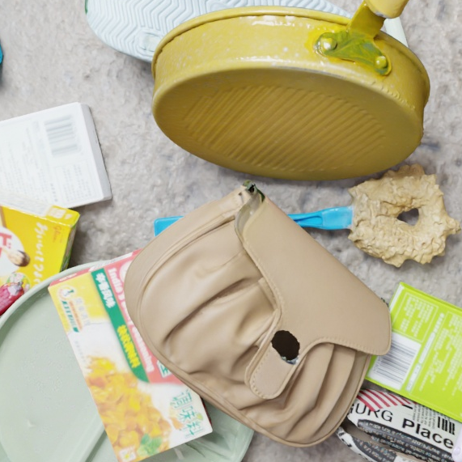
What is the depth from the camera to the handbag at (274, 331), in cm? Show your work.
Edge pixels: (149, 241), (345, 417)
Actual span parallel to the image plane ≈ 19.9 cm
Span in pixels = √((345 - 149)² + (417 - 241)²) = 263 px
Focal length ≈ 740 px
Depth = focal length · actual span / span in pixels = 740 · 19.9 / 263 = 56.0 cm
